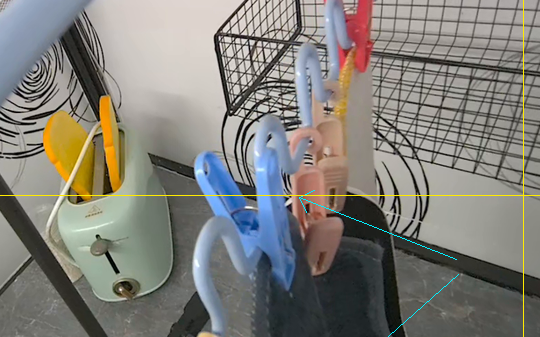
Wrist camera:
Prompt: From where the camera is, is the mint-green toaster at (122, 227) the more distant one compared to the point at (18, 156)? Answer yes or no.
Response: no

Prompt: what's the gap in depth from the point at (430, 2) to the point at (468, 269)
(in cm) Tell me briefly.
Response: Around 17.5cm, I think.

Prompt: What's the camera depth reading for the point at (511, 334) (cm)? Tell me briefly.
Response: 59.6cm or so.

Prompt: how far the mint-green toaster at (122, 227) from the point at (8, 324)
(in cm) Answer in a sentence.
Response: It's about 29.7cm.

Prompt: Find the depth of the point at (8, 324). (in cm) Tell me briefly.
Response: 66.4cm.

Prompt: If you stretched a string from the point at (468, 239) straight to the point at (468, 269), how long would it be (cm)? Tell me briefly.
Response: Looks like 3.7cm.

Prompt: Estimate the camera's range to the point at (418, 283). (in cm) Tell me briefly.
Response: 65.0cm or so.

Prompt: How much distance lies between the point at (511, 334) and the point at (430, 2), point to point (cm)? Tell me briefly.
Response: About 34.7cm.

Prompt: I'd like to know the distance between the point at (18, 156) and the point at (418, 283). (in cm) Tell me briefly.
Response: Approximately 65.9cm.

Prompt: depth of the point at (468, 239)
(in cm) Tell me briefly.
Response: 68.8cm, roughly.

